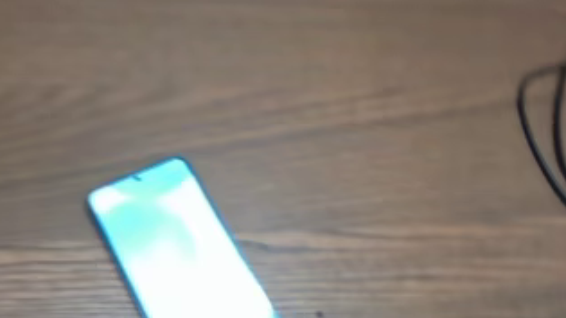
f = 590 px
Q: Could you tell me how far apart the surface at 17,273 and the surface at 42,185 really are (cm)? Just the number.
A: 6.2
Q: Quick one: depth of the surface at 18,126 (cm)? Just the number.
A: 38.8
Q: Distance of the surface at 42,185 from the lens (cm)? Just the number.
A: 37.3
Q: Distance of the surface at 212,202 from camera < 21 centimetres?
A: no
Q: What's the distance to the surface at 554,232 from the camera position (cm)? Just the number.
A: 48.1
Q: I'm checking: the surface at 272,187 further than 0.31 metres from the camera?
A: yes
